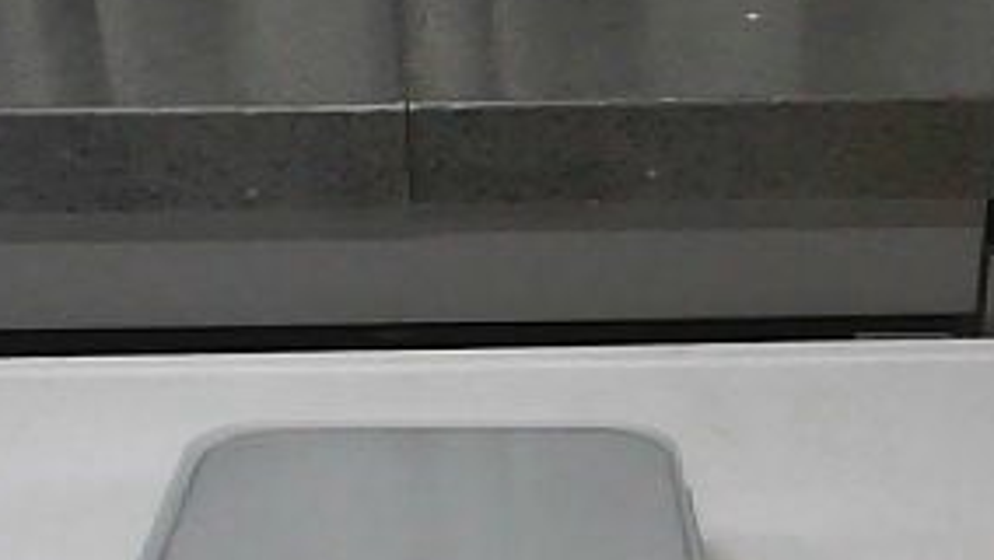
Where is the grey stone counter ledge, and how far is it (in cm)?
(701, 50), 129.1 cm
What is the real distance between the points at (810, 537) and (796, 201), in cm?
18.1
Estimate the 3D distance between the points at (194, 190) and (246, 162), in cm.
2.2
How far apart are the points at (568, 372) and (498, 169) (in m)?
0.079
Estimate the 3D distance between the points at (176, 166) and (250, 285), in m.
0.059
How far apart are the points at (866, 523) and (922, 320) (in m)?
0.170
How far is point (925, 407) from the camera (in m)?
0.601
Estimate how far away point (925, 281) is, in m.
0.667
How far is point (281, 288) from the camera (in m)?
0.667
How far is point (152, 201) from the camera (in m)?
0.635
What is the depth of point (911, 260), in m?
0.662
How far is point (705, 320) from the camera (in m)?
0.672
